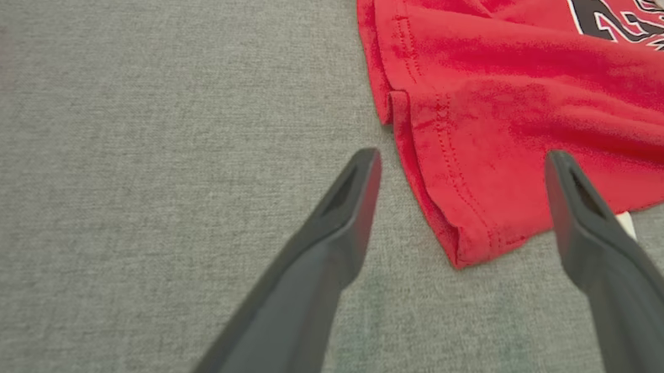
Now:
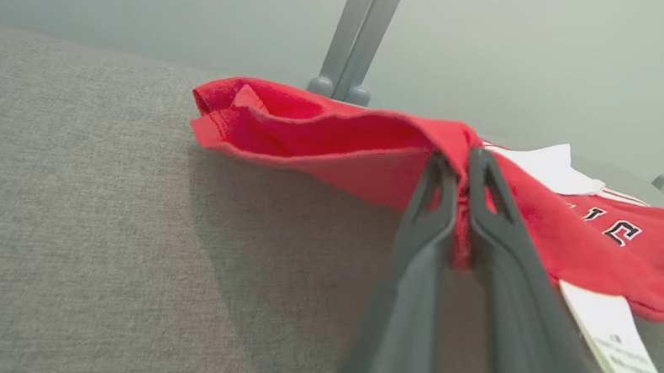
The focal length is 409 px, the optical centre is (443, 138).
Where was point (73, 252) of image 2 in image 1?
[293, 66]
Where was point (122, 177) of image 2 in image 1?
[315, 12]
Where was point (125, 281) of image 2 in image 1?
[341, 86]
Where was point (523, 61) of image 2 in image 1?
out of view
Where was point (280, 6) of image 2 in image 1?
out of view
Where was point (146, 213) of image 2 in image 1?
[343, 37]
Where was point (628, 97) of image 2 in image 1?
out of view
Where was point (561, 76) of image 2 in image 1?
out of view
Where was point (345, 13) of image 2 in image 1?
out of view
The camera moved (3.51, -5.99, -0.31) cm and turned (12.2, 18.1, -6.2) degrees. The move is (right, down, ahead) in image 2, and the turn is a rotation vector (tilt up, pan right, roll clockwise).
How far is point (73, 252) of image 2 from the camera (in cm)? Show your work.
Same point in image 1: (293, 66)
Lens distortion: too large to triangulate
Depth ≈ 18.2 cm
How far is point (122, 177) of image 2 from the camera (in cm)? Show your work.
Same point in image 1: (315, 12)
Lens distortion: too large to triangulate
Depth ≈ 22.4 cm
